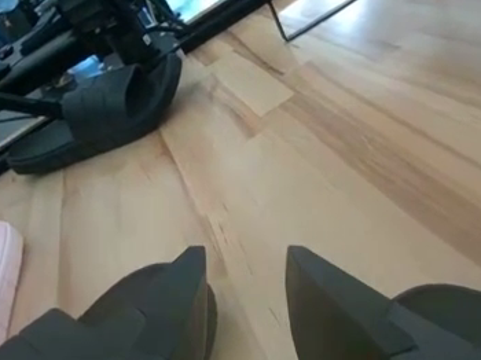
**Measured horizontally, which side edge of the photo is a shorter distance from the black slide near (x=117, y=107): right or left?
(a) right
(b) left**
b

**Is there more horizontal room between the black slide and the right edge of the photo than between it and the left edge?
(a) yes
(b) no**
a

